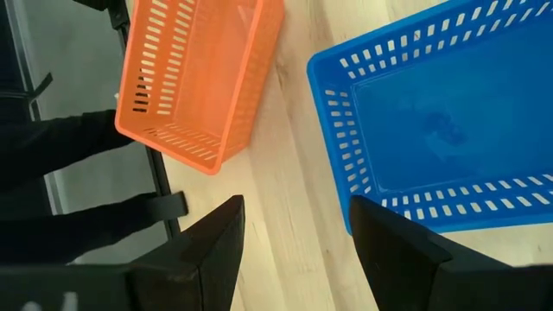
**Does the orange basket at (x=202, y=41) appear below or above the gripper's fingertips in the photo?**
Above.

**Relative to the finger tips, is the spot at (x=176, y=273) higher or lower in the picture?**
Lower.

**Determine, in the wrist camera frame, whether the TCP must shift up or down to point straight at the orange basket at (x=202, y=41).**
up

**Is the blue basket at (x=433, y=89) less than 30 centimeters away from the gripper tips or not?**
Yes.

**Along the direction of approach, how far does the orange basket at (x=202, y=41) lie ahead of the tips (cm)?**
19.0

